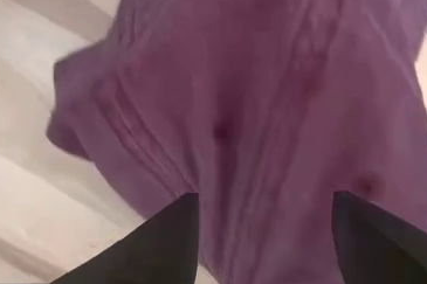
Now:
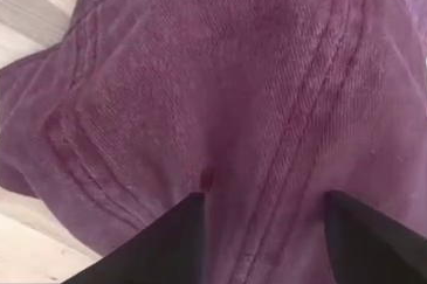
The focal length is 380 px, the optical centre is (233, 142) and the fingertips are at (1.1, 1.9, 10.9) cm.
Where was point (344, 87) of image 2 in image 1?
[328, 49]
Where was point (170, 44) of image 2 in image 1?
[188, 21]
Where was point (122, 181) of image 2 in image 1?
[153, 134]
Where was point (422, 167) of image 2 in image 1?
[402, 122]
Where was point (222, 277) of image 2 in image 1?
[233, 215]
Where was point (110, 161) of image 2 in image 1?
[142, 115]
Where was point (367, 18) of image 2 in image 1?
out of view
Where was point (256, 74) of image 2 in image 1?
[257, 43]
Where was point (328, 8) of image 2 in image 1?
out of view
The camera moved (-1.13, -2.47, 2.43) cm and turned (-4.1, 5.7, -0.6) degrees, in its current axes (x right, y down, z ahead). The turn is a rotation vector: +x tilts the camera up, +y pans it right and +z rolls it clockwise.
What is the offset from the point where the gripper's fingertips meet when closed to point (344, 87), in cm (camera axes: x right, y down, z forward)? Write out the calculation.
Match in image 1: (328, 49)
Lens distortion: small
Corrected for the turn = (328, 49) rotated by (4.1, -5.7, 0.6) degrees = (291, 23)
Shift in y = 23 - 87 = -64 px
Pixels from centre = 23 - 142 = -119 px
Depth = (focal length · move down - pixels from centre · move ahead) / shift = (380 · (-2.47) - (-119) · 2.43) / (-64) = (-938.6 - (-289.17)) / (-64) = -649.43 / (-64) = 10.1 cm
Right of the camera = (x - centre x) · depth / focal length = (344 - 233) · 10.1 / 380 = 3.0 cm
Down from the camera = (y - centre y) · depth / focal length = (87 - 142) · 10.1 / 380 = -1.5 cm
From the fingertips = (right, down, depth) - fingertips = (3.0, -1.5, 10.1) - (1.1, 1.9, 10.9) = (1.9, -3.4, -0.8) cm
Is that point where the fingertips would close? no
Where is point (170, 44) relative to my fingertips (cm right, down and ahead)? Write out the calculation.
Match in image 1: (188, 21)
Lens distortion: small
Corrected for the turn = (188, 21) rotated by (4.1, -5.7, 0.6) degrees = (149, -13)
Shift in y = -13 - 44 = -57 px
Pixels from centre = -13 - 142 = -155 px
Depth = (focal length · move down - pixels from centre · move ahead) / shift = (380 · (-2.47) - (-155) · 2.43) / (-57) = (-938.6 - (-376.65)) / (-57) = -561.95 / (-57) = 9.9 cm
Right of the camera = (x - centre x) · depth / focal length = (170 - 233) · 9.9 / 380 = -1.6 cm
Down from the camera = (y - centre y) · depth / focal length = (44 - 142) · 9.9 / 380 = -2.6 cm
From the fingertips = (right, down, depth) - fingertips = (-1.6, -2.6, 9.9) - (1.1, 1.9, 10.9) = (-2.7, -4.5, -1.0) cm
Is that point where the fingertips would close? no
